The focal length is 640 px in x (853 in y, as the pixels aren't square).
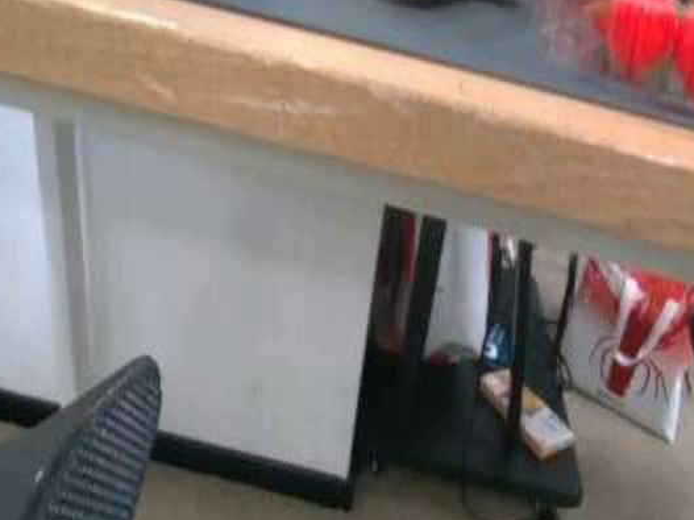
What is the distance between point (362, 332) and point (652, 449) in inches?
29.95

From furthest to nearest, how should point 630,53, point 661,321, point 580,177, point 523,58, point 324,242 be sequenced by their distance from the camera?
point 661,321 → point 324,242 → point 523,58 → point 630,53 → point 580,177

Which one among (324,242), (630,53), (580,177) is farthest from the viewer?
(324,242)

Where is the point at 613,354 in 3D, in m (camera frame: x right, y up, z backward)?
(0.577, -0.155, -1.351)

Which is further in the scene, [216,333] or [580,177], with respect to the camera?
[216,333]

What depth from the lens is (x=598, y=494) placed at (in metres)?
1.192

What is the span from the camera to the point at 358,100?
7.51 inches

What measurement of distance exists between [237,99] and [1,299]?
0.972m

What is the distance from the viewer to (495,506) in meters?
1.125

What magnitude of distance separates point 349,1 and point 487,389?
1.050m

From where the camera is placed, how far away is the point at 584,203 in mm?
189

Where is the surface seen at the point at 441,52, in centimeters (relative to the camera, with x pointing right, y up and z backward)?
(3.4, 5.4, -22.5)

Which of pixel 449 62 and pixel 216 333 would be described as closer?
pixel 449 62

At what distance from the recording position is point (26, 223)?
96.9cm

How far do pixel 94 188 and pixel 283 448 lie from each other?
1.377 feet

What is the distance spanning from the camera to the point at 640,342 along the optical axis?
1314 millimetres

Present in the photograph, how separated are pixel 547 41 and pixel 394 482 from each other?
3.185ft

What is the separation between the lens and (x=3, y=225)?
97.6 cm

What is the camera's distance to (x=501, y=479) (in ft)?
3.537

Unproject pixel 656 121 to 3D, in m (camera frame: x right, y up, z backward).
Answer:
(0.104, 0.034, -0.210)

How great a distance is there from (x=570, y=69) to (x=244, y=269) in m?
0.756

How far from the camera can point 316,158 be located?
205 mm
